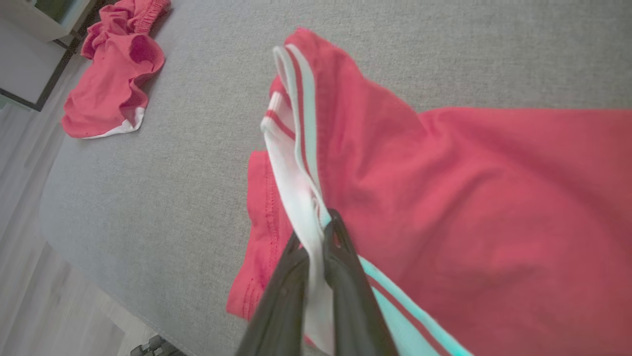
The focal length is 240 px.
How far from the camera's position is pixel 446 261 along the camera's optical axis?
11.4 centimetres

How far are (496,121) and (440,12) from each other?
101mm

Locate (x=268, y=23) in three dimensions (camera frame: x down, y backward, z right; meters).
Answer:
(-0.168, -0.231, -0.046)

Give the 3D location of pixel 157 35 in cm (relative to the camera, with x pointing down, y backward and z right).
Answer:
(-22.8, -33.2, -22.3)

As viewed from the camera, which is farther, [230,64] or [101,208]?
[101,208]

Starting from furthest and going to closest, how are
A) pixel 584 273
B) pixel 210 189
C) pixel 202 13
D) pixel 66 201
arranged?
1. pixel 66 201
2. pixel 202 13
3. pixel 210 189
4. pixel 584 273

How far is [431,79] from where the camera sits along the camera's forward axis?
15.1 cm

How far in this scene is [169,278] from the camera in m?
0.21

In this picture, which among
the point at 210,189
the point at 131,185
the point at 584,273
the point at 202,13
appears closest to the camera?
the point at 584,273

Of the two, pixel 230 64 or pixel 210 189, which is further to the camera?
pixel 230 64

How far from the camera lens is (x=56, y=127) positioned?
134.5 centimetres

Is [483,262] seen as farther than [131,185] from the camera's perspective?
No

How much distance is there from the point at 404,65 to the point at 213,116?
0.549 feet

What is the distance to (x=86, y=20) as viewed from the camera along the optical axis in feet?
4.80

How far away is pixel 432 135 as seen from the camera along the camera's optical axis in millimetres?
128

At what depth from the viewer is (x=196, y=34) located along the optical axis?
0.28 m

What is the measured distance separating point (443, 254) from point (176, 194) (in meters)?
0.22

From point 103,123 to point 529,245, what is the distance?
1.375 ft

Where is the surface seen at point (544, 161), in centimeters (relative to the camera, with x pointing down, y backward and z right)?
(-1.7, -10.9, 10.6)

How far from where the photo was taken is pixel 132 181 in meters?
0.26

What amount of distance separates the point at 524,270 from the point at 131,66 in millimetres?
440

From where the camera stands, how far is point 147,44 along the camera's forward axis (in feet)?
0.93

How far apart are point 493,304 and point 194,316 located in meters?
0.21
